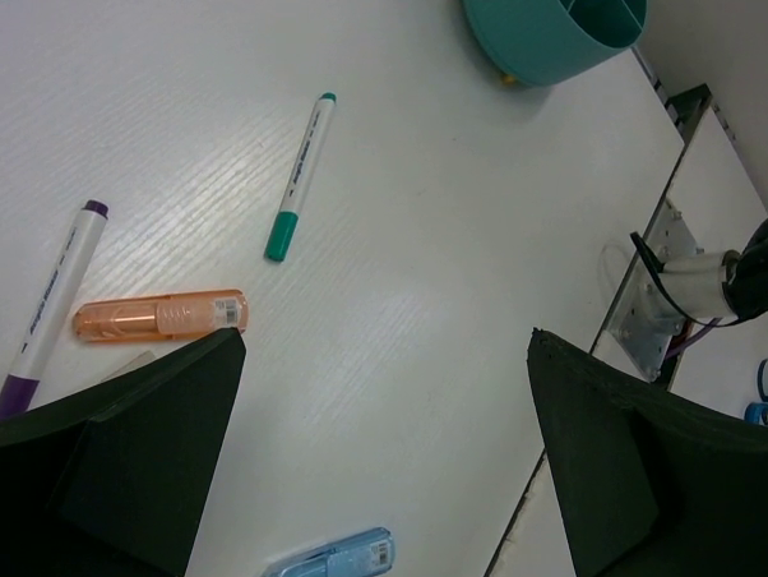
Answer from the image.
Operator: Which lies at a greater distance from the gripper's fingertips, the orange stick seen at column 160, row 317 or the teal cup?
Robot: The teal cup.
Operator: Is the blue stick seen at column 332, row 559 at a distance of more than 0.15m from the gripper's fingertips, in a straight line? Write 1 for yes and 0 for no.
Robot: 1
